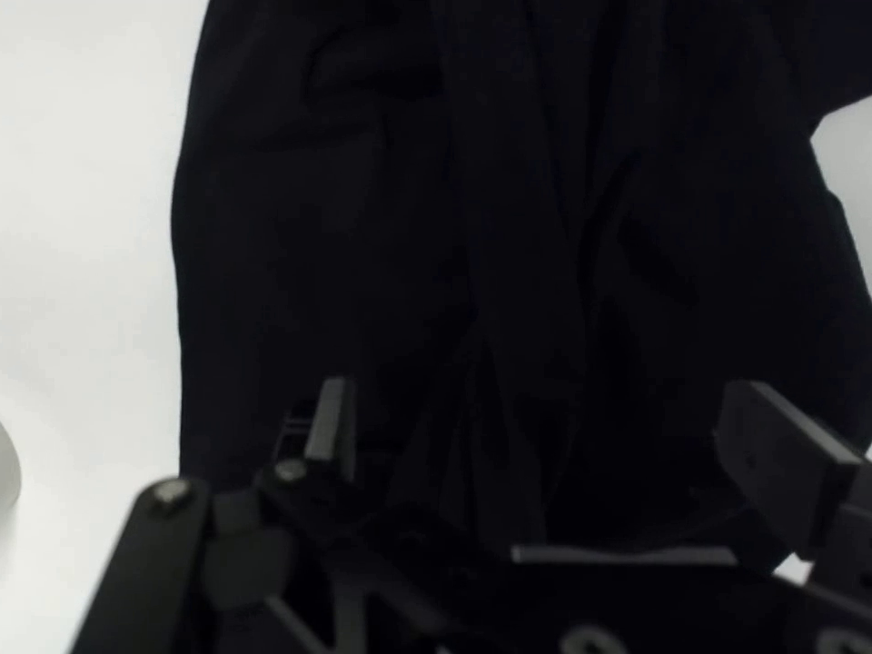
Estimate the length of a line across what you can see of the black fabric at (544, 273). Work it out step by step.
Real size ≈ 23.3 cm
Endpoints: (176, 273), (861, 273)
Size in pixels = 861 - 176 = 685 px
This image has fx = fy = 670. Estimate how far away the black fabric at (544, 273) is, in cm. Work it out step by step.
Depth = focal length · real size / size in pixels = 670 · 23.3 / 685 = 22.8 cm
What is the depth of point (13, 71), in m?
0.271
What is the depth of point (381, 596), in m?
0.092
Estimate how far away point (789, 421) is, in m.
0.135
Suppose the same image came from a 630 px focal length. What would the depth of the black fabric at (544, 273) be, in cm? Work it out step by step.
Depth = focal length · real size / size in pixels = 630 · 23.3 / 685 = 21.4 cm
